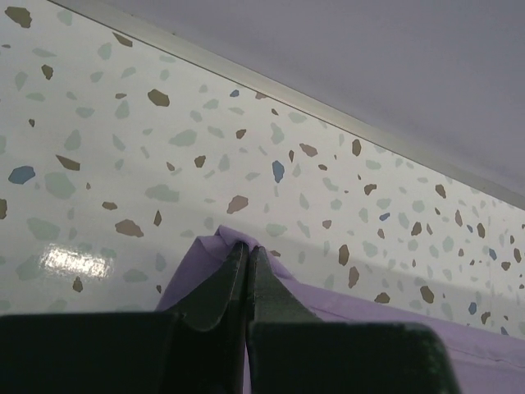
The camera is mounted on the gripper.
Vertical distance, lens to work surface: 26.0 centimetres
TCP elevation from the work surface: 11.9 centimetres
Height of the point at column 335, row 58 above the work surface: 5.2 centimetres
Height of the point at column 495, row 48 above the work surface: 13.2 centimetres
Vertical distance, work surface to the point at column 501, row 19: 14.9 centimetres
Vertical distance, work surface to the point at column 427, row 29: 11.6 centimetres
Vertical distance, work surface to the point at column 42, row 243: 0.0 centimetres
